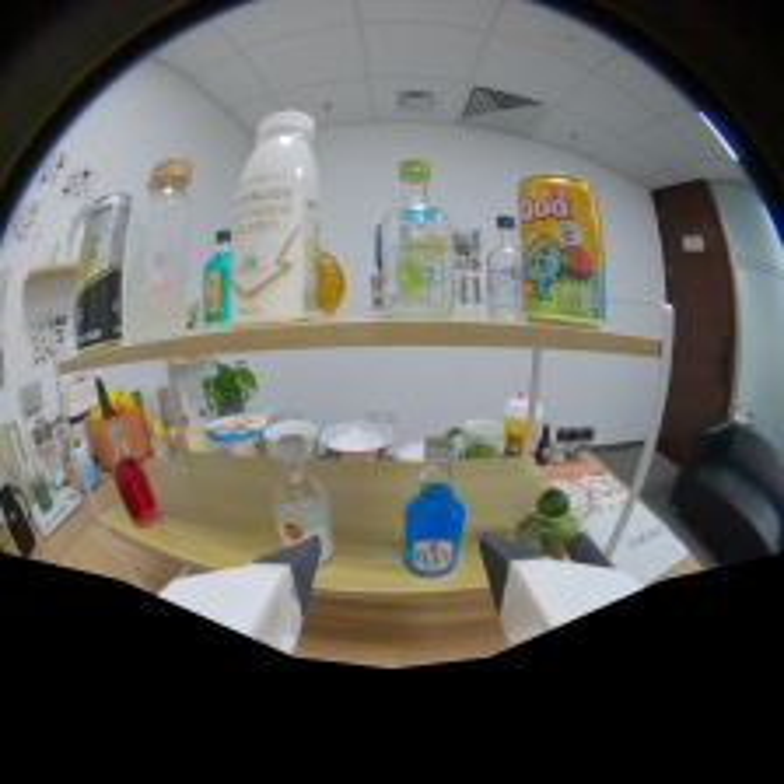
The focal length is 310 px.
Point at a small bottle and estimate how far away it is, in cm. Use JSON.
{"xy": [435, 519], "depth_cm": 17.5}
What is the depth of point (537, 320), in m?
0.157
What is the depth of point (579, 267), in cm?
13.0
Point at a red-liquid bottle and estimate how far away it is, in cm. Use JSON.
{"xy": [145, 505], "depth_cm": 19.8}
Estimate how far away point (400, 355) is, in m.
2.000
